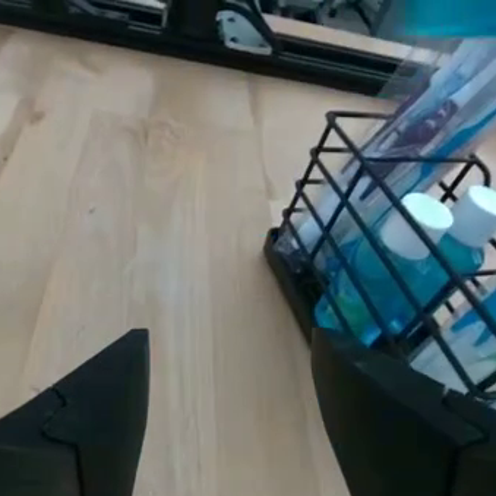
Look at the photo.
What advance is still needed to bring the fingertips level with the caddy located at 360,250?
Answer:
around 12 centimeters
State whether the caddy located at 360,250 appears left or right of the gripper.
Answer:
right
